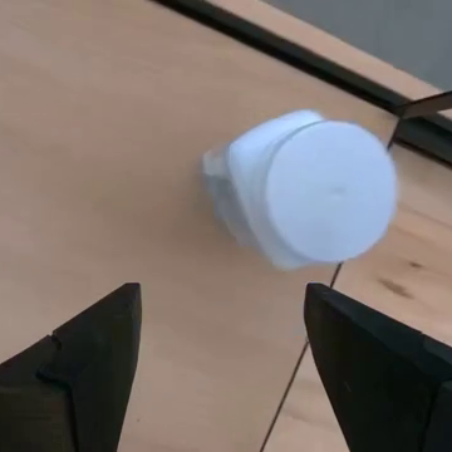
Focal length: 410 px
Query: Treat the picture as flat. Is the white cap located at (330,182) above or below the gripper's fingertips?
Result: Above
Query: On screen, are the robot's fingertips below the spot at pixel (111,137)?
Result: Yes
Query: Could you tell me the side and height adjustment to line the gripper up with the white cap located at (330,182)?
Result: Right by 28 millimetres; up by 29 millimetres
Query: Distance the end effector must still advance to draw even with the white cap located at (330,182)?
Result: About 12 millimetres
